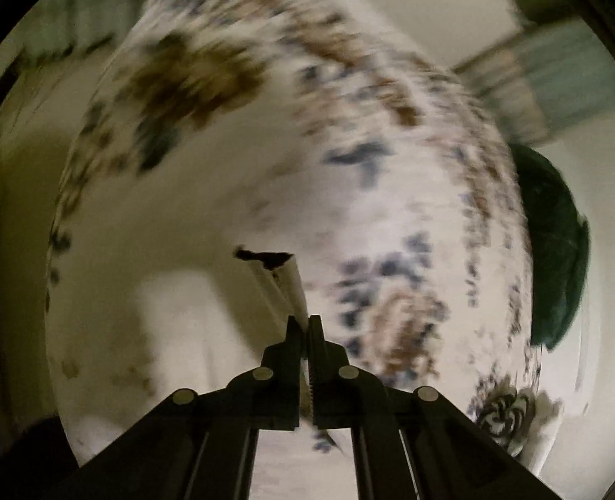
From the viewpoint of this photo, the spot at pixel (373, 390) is 0.066 m away.
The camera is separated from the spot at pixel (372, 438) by 0.047 m.
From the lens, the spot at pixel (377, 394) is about 0.064 m away.
